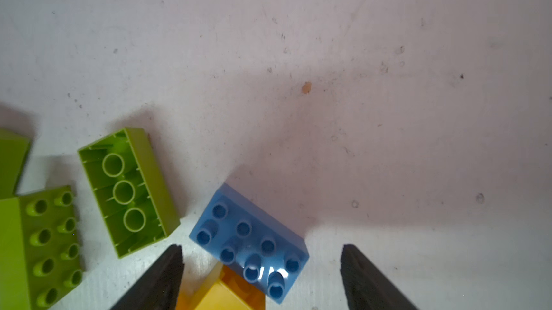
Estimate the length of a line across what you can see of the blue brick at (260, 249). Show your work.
Physical span: about 6.4 cm
Opposite edges: (205, 209), (298, 277)
Span in the image = sqrt((298 - 205)^2 + (277 - 209)^2) = 115 px
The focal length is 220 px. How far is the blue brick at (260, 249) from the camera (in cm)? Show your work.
Distance = focal length * physical span / span in the image = 220 * 6.4 / 115 = 12.2 cm
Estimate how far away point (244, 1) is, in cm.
14.3
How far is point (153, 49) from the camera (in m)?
0.145
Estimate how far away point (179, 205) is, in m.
0.145
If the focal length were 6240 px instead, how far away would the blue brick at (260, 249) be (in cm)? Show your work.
Distance = focal length * physical span / span in the image = 6240 * 6.4 / 115 = 347.3 cm
